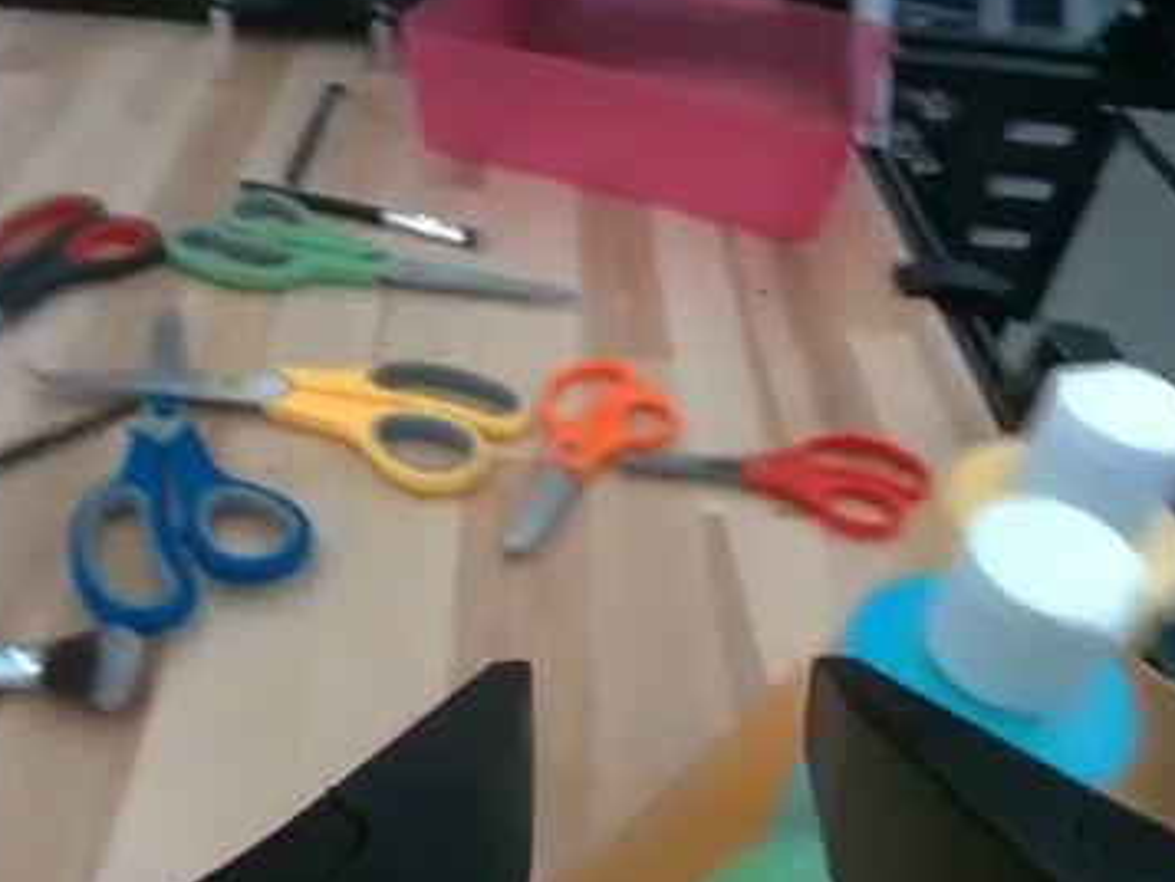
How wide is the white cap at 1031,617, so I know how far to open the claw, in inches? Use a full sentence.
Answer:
The true width of the white cap at 1031,617 is 1.0 in.
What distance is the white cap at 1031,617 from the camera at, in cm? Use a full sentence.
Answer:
In this image, the depth of the white cap at 1031,617 is roughly 15.5 cm.
